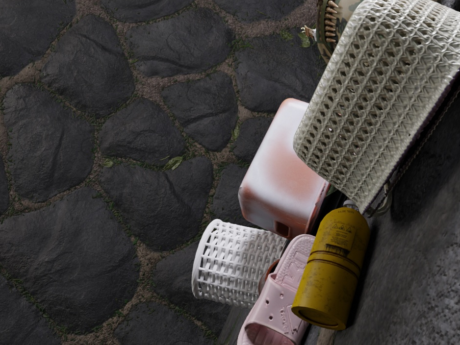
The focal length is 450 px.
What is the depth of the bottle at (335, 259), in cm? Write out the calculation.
Edges: (349, 203), (317, 326)
True size ≈ 16.3 cm
Size in the image = √((349 - 317)² + (326 - 203)²) = 127 px
Depth = focal length · true size / size in the image = 450 · 16.3 / 127 = 57.8 cm
